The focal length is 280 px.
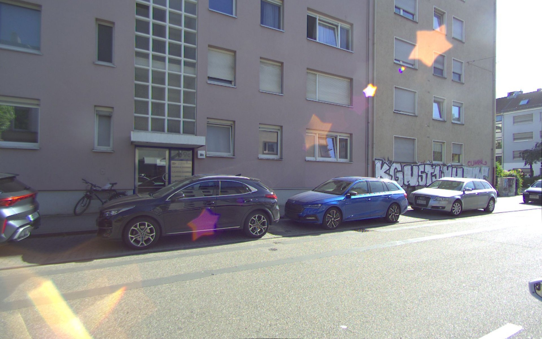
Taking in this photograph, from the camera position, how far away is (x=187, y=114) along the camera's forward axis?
37.3 ft

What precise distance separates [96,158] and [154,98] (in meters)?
2.72

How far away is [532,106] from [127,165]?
58.8 metres

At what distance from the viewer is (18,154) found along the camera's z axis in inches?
321

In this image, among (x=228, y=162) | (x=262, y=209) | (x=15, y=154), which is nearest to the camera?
(x=262, y=209)

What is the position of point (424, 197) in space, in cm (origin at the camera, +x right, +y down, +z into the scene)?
(622, 104, 1139)

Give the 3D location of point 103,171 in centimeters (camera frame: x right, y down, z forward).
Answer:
(-561, -2, 919)

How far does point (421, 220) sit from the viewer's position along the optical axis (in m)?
9.58

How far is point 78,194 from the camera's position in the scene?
29.1 ft

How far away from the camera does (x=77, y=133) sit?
8.82 metres

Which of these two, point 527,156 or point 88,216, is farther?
point 527,156

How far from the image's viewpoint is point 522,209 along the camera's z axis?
12606mm

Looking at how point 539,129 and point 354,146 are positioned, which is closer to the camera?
point 354,146

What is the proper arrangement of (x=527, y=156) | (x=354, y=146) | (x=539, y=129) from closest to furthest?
1. (x=354, y=146)
2. (x=527, y=156)
3. (x=539, y=129)

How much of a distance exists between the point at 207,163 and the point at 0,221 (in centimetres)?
649

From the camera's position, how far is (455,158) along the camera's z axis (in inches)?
772

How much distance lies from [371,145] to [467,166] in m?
9.87

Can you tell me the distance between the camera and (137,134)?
28.4 ft

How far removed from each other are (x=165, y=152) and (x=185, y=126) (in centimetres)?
124

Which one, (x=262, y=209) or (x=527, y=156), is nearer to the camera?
(x=262, y=209)

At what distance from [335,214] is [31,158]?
919 cm

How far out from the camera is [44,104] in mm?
8445

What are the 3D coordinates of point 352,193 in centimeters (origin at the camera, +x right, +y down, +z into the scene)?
(246, 66, 860)
